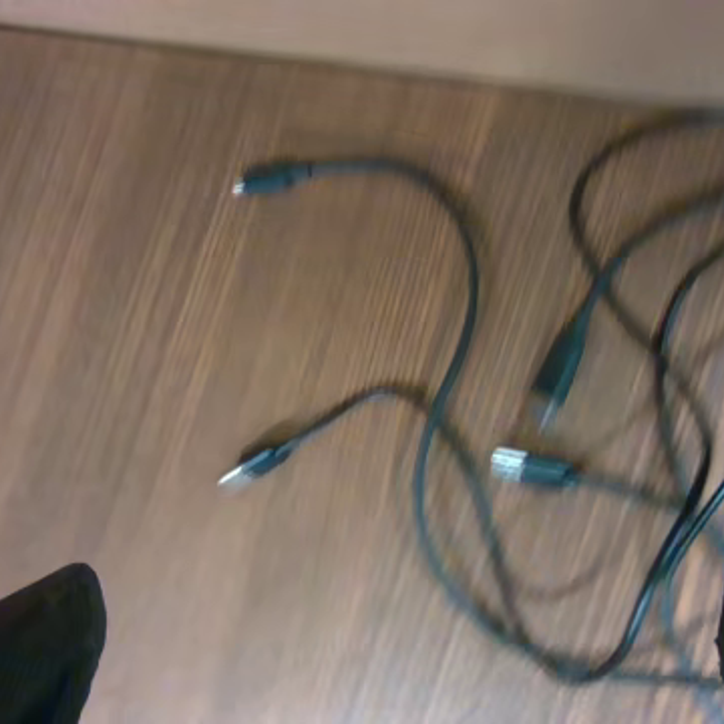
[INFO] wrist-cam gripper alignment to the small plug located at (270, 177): Left 7.4 cm, up 2.1 cm
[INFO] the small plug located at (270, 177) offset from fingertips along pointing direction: 24.7 cm
